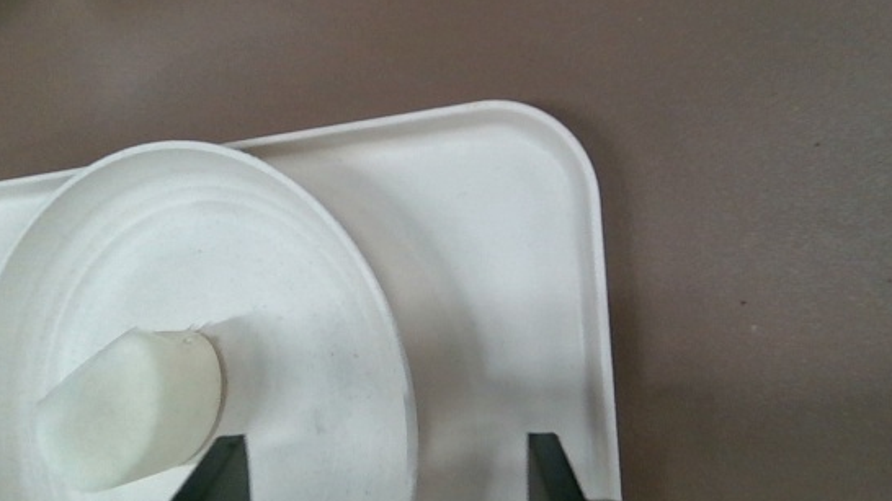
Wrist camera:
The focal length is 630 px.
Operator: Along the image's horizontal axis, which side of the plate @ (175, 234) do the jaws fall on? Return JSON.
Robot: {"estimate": "right"}
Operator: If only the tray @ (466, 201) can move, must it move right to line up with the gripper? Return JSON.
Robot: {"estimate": false}
